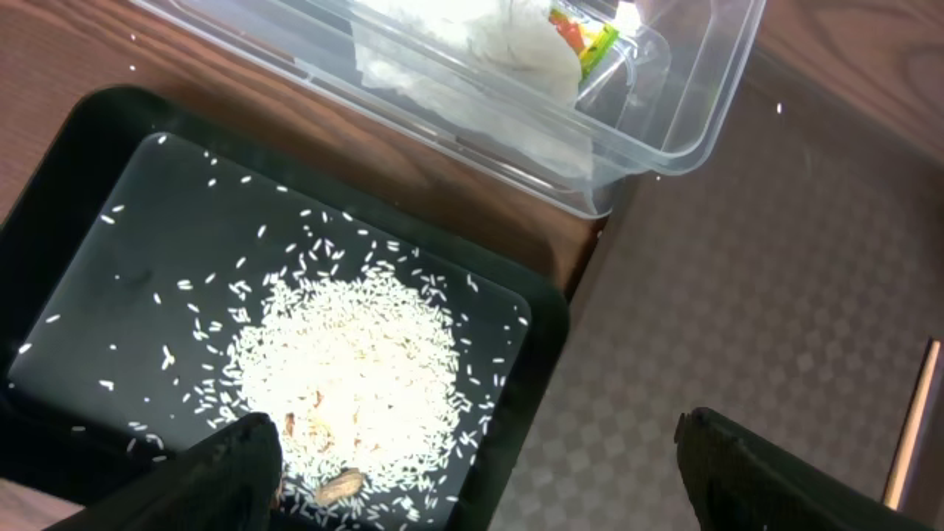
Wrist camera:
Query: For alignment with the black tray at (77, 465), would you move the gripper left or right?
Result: left
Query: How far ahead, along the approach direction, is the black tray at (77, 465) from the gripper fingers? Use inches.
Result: 4.0 in
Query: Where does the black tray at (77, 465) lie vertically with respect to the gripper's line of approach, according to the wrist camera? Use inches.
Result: down by 5.0 in
